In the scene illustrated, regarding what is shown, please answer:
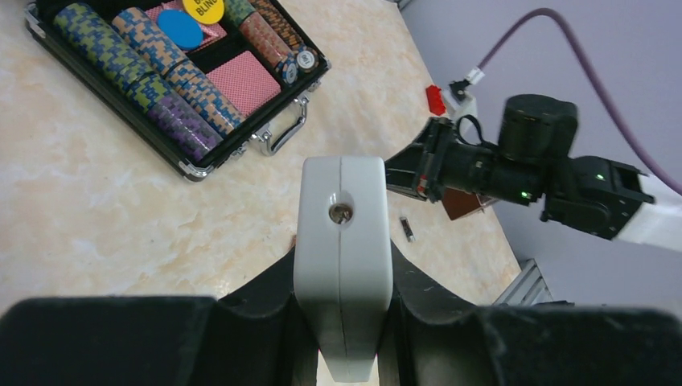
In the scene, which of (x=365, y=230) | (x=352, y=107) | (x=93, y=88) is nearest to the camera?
(x=365, y=230)

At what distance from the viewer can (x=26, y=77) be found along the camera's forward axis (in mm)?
312

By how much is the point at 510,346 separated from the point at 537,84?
84.3 cm

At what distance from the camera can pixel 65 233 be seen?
0.954 feet

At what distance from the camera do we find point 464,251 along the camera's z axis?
66.3 cm

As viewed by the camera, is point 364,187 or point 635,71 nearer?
point 364,187

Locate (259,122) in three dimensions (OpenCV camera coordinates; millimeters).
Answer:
(-104, -84, 412)

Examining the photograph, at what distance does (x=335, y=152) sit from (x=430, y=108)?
339 millimetres

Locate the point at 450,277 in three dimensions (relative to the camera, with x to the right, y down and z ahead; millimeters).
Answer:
(182, 148, 607)

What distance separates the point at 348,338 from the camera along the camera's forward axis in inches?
3.62

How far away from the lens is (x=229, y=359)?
0.144ft

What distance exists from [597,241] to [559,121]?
551 millimetres

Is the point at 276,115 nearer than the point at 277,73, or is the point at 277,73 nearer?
the point at 276,115

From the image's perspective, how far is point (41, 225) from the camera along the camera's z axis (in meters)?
0.282

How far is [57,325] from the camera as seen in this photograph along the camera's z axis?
33mm

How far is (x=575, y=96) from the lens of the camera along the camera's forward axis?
27.40 inches

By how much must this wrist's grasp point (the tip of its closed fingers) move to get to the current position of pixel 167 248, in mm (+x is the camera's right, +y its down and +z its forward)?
(-175, 34, 188)

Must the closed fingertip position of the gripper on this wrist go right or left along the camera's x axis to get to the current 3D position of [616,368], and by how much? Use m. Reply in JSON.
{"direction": "right", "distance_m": 0.024}

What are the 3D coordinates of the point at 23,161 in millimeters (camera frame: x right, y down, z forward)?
(-272, -27, 290)

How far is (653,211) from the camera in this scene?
33.0 centimetres

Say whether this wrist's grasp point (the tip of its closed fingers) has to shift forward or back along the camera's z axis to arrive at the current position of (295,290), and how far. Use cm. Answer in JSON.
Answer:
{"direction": "back", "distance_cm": 7.5}

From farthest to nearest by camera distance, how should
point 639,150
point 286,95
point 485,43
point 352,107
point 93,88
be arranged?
point 485,43 → point 639,150 → point 352,107 → point 286,95 → point 93,88

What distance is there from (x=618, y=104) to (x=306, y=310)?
2.627 ft

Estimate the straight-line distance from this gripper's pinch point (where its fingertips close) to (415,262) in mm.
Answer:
437

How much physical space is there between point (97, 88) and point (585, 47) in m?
0.800

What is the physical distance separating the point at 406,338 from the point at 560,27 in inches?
32.69

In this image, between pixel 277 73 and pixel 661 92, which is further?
pixel 661 92
